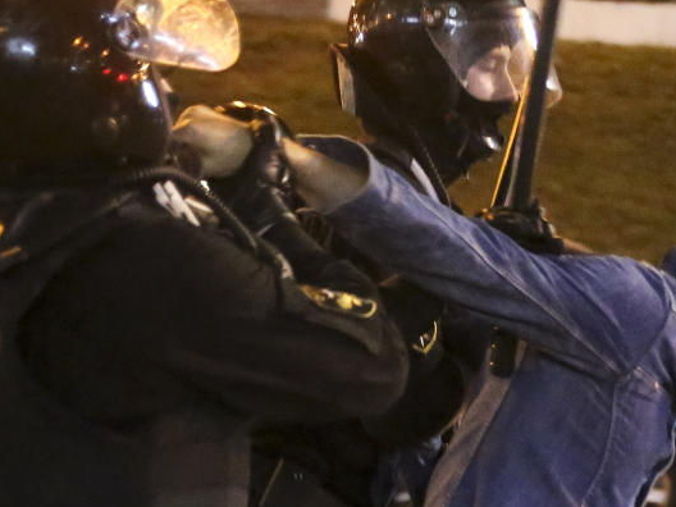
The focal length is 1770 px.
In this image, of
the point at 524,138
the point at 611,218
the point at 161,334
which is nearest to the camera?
the point at 161,334

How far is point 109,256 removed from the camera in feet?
7.28

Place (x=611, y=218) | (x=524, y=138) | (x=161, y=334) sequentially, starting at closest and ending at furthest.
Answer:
(x=161, y=334) < (x=524, y=138) < (x=611, y=218)

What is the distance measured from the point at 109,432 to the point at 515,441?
0.64 metres

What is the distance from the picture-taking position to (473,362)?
285cm

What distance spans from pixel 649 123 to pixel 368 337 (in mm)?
22203

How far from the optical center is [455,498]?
260 centimetres

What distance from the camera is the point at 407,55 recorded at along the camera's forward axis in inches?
131

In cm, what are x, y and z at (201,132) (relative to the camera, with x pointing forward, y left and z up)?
(249, 19, 17)

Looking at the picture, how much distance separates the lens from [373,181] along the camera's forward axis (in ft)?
7.86

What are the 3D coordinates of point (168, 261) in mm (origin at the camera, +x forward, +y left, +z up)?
(2202, 210, -10)

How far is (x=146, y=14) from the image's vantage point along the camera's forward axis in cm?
242

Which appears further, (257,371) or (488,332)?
(488,332)

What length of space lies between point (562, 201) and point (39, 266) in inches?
800

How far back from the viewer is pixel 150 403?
7.30ft

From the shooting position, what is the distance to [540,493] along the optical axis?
8.43ft

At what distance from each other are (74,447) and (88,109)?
0.44 meters

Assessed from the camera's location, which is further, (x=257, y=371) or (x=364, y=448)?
(x=364, y=448)

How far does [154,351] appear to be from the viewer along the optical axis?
7.17 feet

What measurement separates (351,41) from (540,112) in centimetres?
81

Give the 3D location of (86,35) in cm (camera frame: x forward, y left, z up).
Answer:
(233, 33, 28)

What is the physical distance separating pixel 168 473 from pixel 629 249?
63.1 ft
